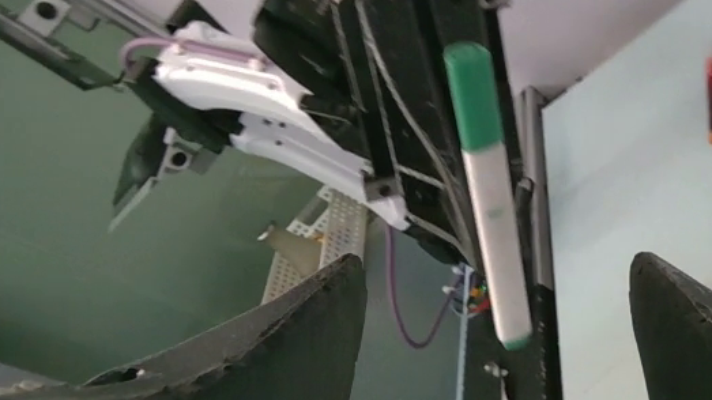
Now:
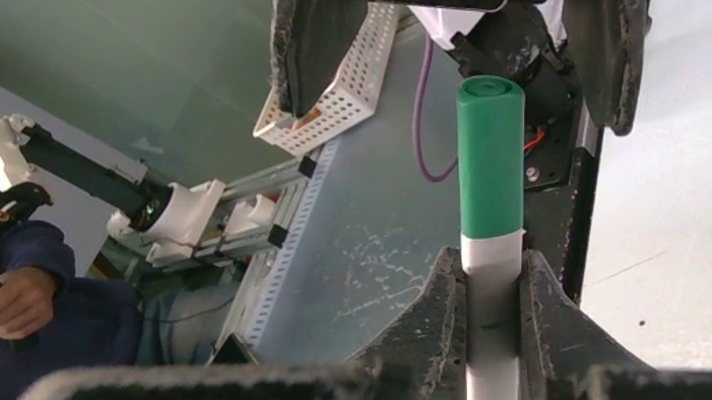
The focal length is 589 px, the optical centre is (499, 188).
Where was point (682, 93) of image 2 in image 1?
[608, 217]
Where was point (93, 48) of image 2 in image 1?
[91, 304]
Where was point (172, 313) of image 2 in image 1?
out of view
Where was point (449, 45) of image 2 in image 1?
[404, 225]
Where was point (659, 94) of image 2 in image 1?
[590, 223]
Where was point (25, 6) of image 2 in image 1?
[26, 279]
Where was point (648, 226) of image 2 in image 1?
[606, 337]
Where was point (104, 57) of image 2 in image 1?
[102, 310]
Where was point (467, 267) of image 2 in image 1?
moved
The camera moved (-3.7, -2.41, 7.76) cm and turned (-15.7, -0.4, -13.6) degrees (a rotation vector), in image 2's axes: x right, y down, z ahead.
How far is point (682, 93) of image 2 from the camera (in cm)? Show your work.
Same point in image 1: (608, 217)
Lens distortion: small
With the camera's turn undone = (608, 217) rotated by (15.7, 0.4, 13.6) degrees = (624, 81)
Parallax in x = 624 − 682 = -58 px
Pixels from centre = 624 − 499 = 125 px
Depth = (focal length × move right − pixels from centre × move ahead) ÷ parallax = (589 × (-3.7) − 125 × 7.76) ÷ (-58) = (-2179.3 − 970) ÷ (-58) = -3149.3 ÷ (-58) = 54.3 cm
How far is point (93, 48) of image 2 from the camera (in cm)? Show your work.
Same point in image 1: (91, 304)
Lens distortion: small
With the camera's turn undone = (91, 304) rotated by (15.7, 0.4, 13.6) degrees = (98, 44)
Parallax in x = 98 − 93 = 5 px, too small to triangulate
Depth ≈ 162.5 cm
